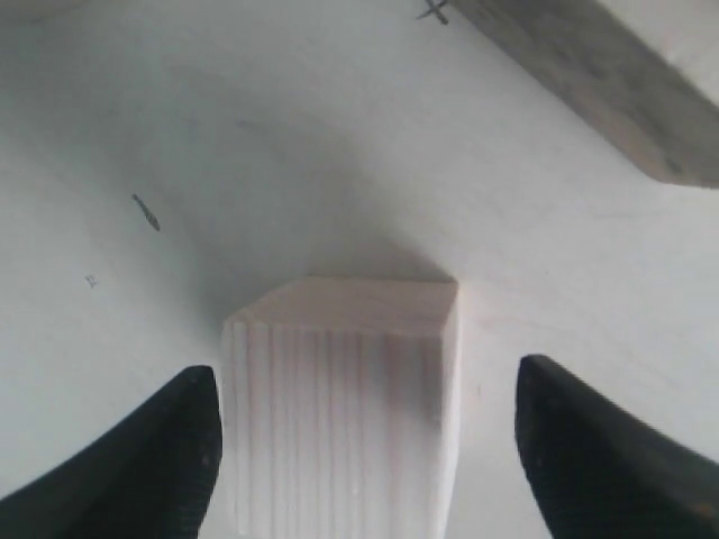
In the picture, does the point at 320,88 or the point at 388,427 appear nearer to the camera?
the point at 388,427

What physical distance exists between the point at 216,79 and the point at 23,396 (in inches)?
5.34

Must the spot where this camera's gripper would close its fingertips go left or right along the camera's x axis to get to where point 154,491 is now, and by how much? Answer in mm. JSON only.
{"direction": "left", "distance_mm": 33}

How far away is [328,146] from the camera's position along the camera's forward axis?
6.39 inches

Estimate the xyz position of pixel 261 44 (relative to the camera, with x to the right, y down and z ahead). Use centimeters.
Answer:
(-2.8, -6.0, 16.3)

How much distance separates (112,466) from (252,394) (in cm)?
4.4

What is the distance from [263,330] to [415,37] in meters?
0.090

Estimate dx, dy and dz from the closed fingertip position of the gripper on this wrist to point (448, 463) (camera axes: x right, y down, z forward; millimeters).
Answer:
(21, 19, 15)

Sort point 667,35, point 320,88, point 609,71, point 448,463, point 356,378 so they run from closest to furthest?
1. point 667,35
2. point 609,71
3. point 356,378
4. point 448,463
5. point 320,88

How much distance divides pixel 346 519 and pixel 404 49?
0.119 meters

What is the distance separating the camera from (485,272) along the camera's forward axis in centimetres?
15.7

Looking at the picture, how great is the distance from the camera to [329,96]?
16.0 centimetres

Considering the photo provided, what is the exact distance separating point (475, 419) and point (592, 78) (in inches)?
4.01

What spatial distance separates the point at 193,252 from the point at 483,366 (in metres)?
0.096

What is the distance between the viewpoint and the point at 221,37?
0.165 meters

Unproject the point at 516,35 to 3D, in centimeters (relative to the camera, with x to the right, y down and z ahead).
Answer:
(3.5, -4.7, 12.2)

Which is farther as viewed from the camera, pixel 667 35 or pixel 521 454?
pixel 521 454

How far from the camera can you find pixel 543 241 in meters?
0.152

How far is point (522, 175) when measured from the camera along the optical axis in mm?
151

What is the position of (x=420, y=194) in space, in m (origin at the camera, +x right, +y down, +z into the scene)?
(0.018, -0.015, 0.158)

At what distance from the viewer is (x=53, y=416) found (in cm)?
20.0

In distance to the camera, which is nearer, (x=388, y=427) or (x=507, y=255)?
(x=388, y=427)

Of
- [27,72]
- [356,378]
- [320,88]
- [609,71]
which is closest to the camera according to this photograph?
[609,71]

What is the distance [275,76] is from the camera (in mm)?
163

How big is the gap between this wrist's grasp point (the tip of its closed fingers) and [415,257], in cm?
5.3

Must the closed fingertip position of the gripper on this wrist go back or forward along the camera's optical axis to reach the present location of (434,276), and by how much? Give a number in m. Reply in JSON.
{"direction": "forward", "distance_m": 0.040}

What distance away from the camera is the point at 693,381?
0.149m
